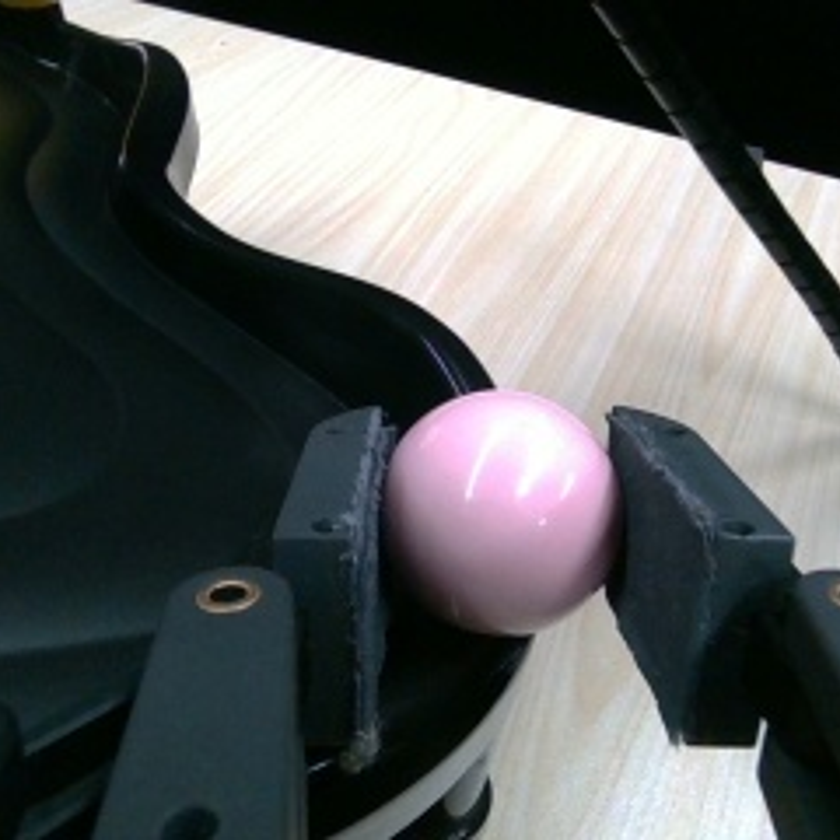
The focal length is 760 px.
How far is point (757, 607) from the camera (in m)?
0.073
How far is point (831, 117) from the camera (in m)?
1.179
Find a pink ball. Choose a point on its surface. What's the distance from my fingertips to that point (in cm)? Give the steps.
Where the fingertips would meet: pixel (495, 471), depth ~ 11.4 cm
Pink ball: pixel (502, 509), depth ~ 8.7 cm
Forward = object depth - fingertip depth = 8.7 - 11.4 = -2.7 cm
Right of the fingertips ~ -0.1 cm
Down from the fingertips ~ 0.3 cm
Total distance = sqrt(forward**2 + right**2 + down**2) = sqrt((-2.7)**2 + (-0.1)**2 + 0.3**2) = 2.7 cm
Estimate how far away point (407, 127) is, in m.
0.443
